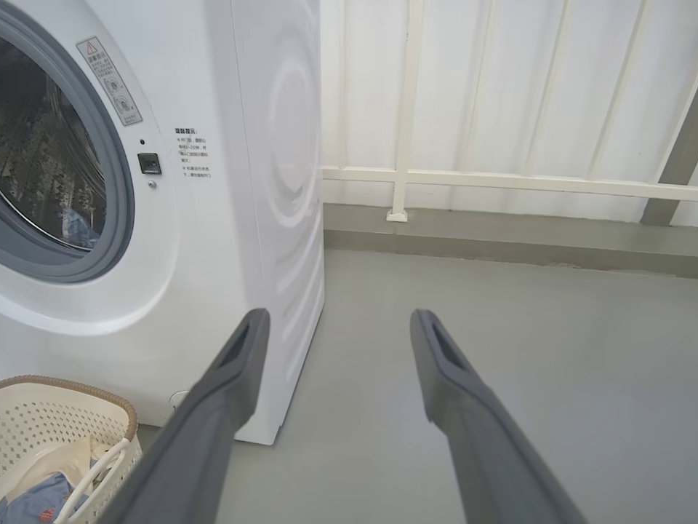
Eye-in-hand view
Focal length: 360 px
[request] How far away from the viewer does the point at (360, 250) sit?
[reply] 119.0 cm.
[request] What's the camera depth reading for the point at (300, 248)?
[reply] 60.3 cm.
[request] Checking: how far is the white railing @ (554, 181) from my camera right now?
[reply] 107.2 cm.
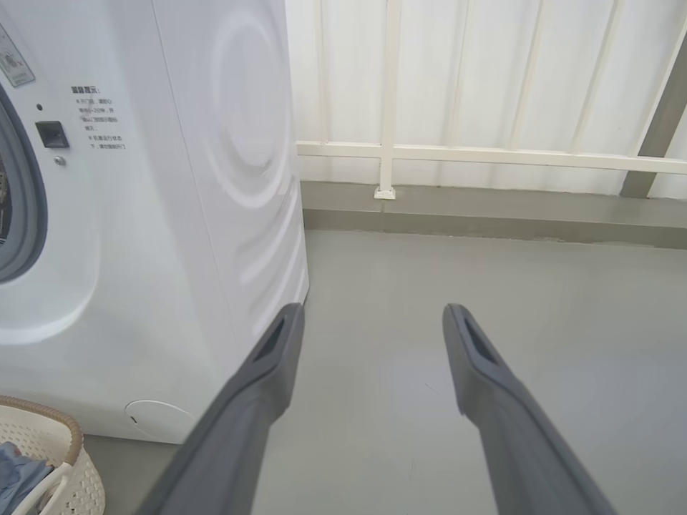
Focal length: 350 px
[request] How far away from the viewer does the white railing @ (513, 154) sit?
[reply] 99.2 cm.
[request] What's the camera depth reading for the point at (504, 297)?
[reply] 82.3 cm.
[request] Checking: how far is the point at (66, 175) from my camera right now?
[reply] 30.9 cm.
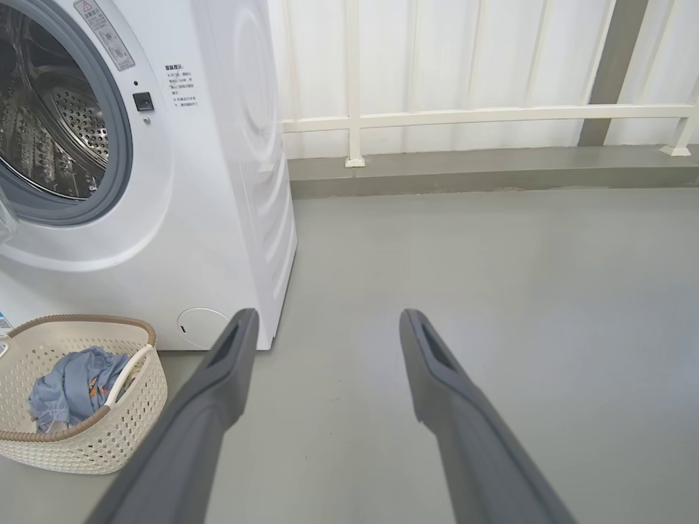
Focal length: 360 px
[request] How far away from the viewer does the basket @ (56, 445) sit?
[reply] 39.9 cm.
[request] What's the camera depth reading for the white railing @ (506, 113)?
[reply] 119.0 cm.
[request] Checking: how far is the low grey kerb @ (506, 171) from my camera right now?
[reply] 123.6 cm.
